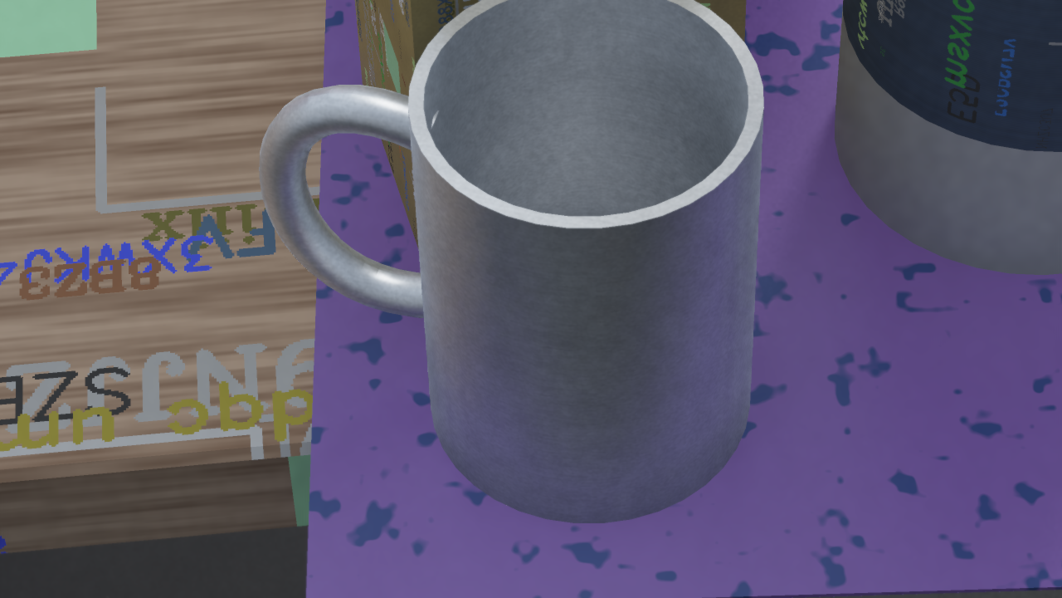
Query: Tell me how far into the scene the mug near x=555, y=306 sits, measured from the camera.
Result: 61 cm.
Query: The mug near x=555, y=306 to the surface at x=299, y=163, how far?
Result: 7 cm.
Query: Checking: how far is the surface at x=901, y=350 from my camera right now?
Result: 69 cm.
Query: How far does the camera sit from the surface at x=547, y=438?
Result: 64 cm.
Query: How far from the camera would you say the surface at x=832, y=31 is?
Result: 76 cm.
Query: What's the distance from my viewpoint to the surface at x=299, y=163?
Result: 65 cm.
Query: How much distance separates the camera from the surface at x=621, y=109?
Result: 66 cm.
